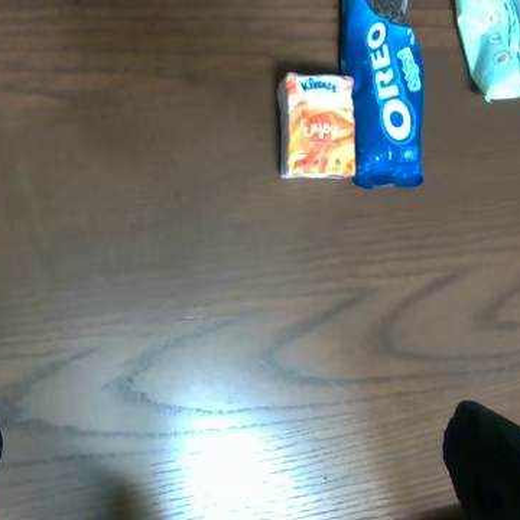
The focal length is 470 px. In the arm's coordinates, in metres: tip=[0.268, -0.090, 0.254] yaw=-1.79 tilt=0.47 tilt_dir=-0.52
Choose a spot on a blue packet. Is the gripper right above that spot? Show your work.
Blue packet: pixel (382, 57)
Going straight down, the gripper lands at: (165, 300)
Error right in the picture ≈ 0.154 m
Error up in the picture ≈ 0.180 m
Picture right, in the arm's axes = (cos(yaw), sin(yaw)) = (cos(-1.79), sin(-1.79)) = (-0.217, -0.976)
Picture up, in the arm's axes = (-sin(yaw), cos(yaw)) = (0.976, -0.217)
Move = error right × picture right + error up × picture up = 0.154 × (-0.217, -0.976) + 0.180 × (0.976, -0.217) = (0.142, -0.189) m
New position = tip + move = (0.268, -0.090) + (0.142, -0.189) = (0.410, -0.279) m
Distance to move = √(0.142² + (-0.189)²) = 0.236 m
Lined up (within 0.02 m)? 0.236 ≥ 0.02, so no
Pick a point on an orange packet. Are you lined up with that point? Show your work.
Orange packet: pixel (314, 96)
Going straight down, the gripper lands at: (165, 300)
Error right in the picture ≈ 0.104 m
Error up in the picture ≈ 0.150 m
Picture right, in the arm's axes = (cos(yaw), sin(yaw)) = (cos(-1.79), sin(-1.79)) = (-0.217, -0.976)
Picture up, in the arm's axes = (-sin(yaw), cos(yaw)) = (0.976, -0.217)
Move = error right × picture right + error up × picture up = 0.104 × (-0.217, -0.976) + 0.150 × (0.976, -0.217) = (0.124, -0.134) m
New position = tip + move = (0.268, -0.090) + (0.124, -0.134) = (0.392, -0.224) m
Distance to move = √(0.124² + (-0.134)²) = 0.183 m
Lined up (within 0.02 m)? 0.183 ≥ 0.02, so no
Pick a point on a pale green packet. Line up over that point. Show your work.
Pale green packet: pixel (507, 31)
Going straight down, the gripper lands at: (165, 300)
Error right in the picture ≈ 0.270 m
Error up in the picture ≈ 0.218 m
Picture right, in the arm's axes = (cos(yaw), sin(yaw)) = (cos(-1.79), sin(-1.79)) = (-0.217, -0.976)
Picture up, in the arm's axes = (-sin(yaw), cos(yaw)) = (0.976, -0.217)
Move = error right × picture right + error up × picture up = 0.270 × (-0.217, -0.976) + 0.218 × (0.976, -0.217) = (0.154, -0.311) m
New position = tip + move = (0.268, -0.090) + (0.154, -0.311) = (0.422, -0.401) m
Distance to move = √(0.154² + (-0.311)²) = 0.347 m
Lined up already (within 0.02 m)? 0.347 ≥ 0.02, so no
